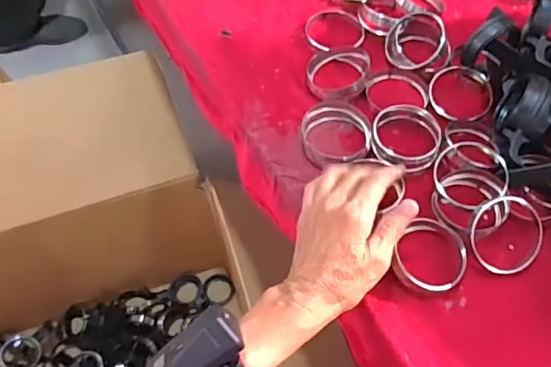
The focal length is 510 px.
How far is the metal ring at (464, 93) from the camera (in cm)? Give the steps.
Endpoints: (428, 93), (492, 93)
True size ~ 7.3 cm
Apparent size = 492 - 428 = 64 px
Depth = focal length * true size / apparent size = 510 * 7.3 / 64 = 58.2 cm
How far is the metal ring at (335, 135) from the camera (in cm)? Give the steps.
Endpoints: (299, 135), (371, 135)
True size ~ 7.5 cm
Apparent size = 371 - 299 = 72 px
Depth = focal length * true size / apparent size = 510 * 7.5 / 72 = 53.1 cm
